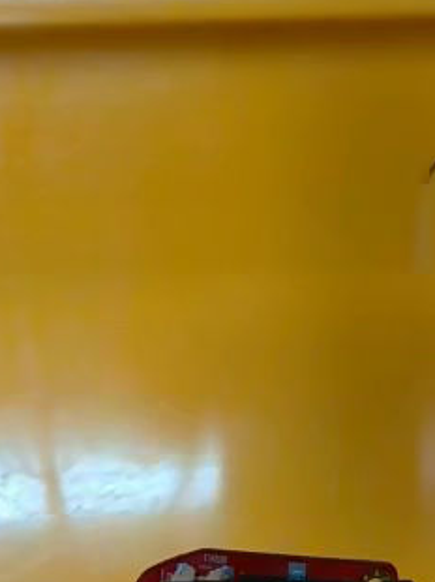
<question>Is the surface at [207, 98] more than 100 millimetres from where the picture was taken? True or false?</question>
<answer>true</answer>
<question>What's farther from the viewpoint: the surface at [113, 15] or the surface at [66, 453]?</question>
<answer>surface at [66, 453]</answer>
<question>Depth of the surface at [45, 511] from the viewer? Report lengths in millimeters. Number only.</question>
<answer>268</answer>
